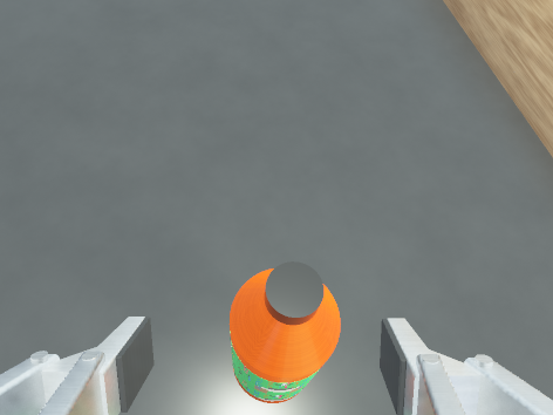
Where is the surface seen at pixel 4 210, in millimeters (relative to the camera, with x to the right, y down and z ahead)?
(-269, 3, 412)

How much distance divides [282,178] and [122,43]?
0.296 m

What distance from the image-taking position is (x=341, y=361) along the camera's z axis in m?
0.359

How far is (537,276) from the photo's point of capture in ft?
1.369

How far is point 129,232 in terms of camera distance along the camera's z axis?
1.343 ft

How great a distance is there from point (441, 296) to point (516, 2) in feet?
1.815

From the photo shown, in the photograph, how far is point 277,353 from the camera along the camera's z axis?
0.229 metres

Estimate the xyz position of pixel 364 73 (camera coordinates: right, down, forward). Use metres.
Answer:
(0.118, -0.179, 0.559)

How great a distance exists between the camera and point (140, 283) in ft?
1.257

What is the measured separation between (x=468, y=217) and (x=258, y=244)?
0.230 meters

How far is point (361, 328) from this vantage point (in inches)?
14.79

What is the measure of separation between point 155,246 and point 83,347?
0.106 metres

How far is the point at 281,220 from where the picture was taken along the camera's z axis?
1.408 feet

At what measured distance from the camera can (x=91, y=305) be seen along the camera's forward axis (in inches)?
14.53

